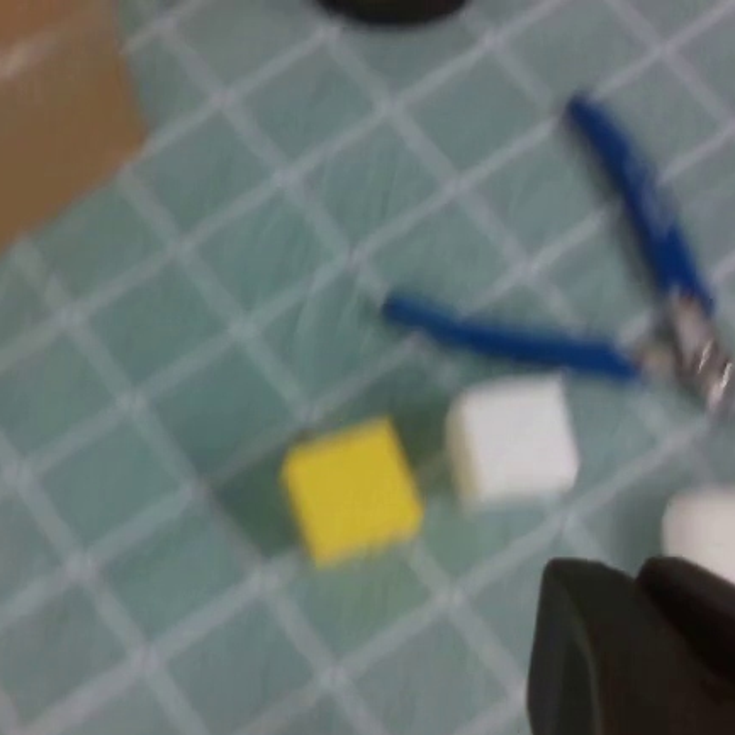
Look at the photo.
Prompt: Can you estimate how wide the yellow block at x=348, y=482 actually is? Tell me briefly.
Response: roughly 3.7 centimetres

